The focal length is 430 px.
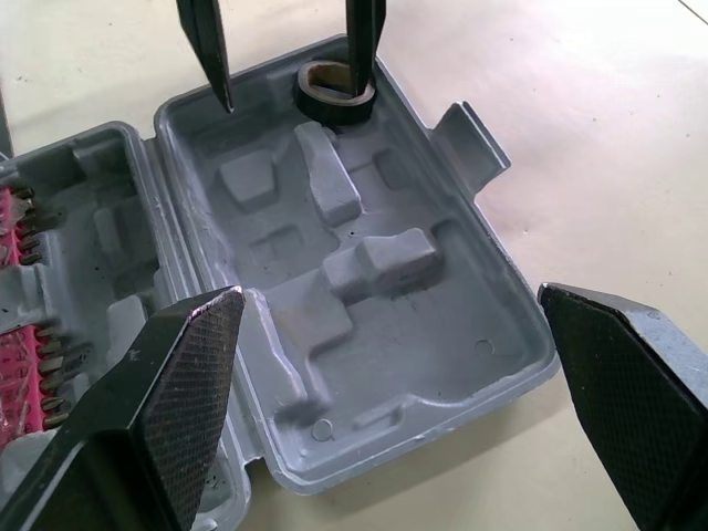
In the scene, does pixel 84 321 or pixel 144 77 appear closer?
pixel 84 321

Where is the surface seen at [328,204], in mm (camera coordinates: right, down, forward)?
(-13, -28, 198)

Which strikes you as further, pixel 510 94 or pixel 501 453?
pixel 510 94

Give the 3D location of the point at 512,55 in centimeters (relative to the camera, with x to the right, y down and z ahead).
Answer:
(8.9, -11.9, 24.6)

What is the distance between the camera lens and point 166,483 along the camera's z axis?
6.1 cm

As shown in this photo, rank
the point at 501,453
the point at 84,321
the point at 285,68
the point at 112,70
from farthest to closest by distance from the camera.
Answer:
1. the point at 112,70
2. the point at 285,68
3. the point at 84,321
4. the point at 501,453

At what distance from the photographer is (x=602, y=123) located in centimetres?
22.4

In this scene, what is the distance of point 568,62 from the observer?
9.54 inches

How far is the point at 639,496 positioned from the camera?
6.8 centimetres

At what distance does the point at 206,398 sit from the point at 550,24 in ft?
0.92

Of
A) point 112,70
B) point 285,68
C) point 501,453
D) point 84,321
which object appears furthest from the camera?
point 112,70

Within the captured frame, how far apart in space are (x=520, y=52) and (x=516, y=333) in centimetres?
16.8

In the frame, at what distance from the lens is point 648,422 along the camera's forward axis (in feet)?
0.21

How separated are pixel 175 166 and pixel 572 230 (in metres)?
0.19

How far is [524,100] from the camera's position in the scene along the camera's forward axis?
0.765 ft

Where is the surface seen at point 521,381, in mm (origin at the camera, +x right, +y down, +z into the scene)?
(61, 43, 158)

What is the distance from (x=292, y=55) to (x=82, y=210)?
0.13 metres

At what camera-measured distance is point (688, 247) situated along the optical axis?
194mm

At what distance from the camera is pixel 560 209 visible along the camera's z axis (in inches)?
8.06

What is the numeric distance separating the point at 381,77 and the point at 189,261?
0.13 m

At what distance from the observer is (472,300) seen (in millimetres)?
187

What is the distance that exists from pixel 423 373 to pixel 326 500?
61 millimetres

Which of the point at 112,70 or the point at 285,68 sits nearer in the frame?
the point at 285,68
